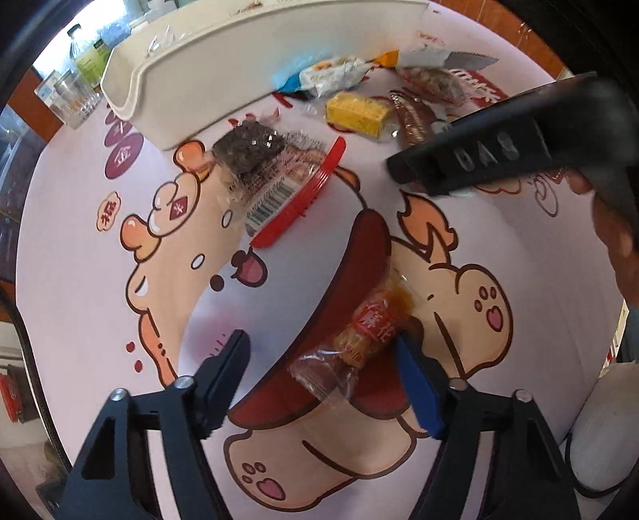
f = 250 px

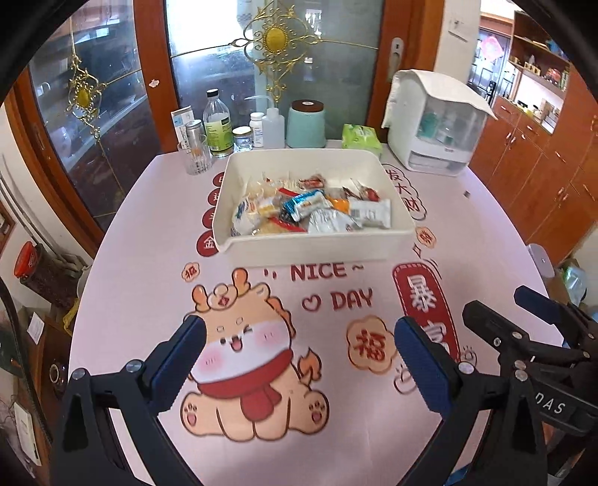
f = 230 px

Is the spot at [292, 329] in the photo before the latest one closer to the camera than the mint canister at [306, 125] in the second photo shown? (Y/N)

Y

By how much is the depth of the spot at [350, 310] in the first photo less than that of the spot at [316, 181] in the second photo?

0.314 metres

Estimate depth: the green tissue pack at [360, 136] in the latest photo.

0.543 metres

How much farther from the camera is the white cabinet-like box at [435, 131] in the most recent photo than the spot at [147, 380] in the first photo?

0.362 metres

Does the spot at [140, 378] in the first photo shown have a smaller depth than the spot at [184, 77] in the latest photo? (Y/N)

Y

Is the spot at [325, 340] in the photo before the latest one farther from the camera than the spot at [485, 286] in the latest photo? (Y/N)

N

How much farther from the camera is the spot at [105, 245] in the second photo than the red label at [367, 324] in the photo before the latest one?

0.297 metres

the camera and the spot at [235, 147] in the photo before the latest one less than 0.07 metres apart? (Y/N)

N

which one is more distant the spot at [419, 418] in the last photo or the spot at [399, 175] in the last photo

the spot at [399, 175] in the last photo

